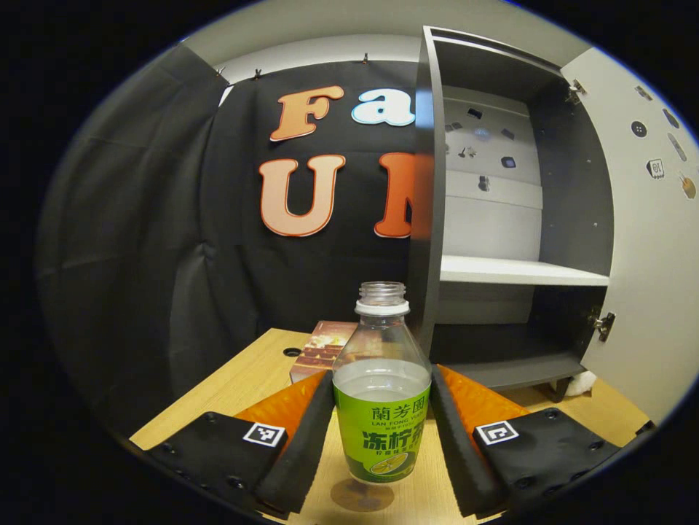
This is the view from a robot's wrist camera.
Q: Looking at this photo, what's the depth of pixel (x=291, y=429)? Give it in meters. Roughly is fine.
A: 0.07 m
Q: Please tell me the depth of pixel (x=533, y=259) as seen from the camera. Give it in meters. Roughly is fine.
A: 0.50 m
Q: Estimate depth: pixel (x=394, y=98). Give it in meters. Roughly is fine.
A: 0.69 m
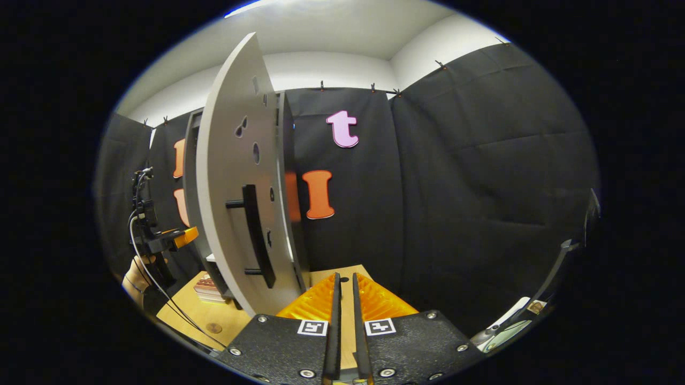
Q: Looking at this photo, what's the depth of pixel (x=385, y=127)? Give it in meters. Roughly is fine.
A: 1.10 m
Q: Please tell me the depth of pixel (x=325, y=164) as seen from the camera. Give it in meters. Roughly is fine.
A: 1.03 m
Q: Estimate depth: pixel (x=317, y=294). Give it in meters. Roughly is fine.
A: 0.11 m
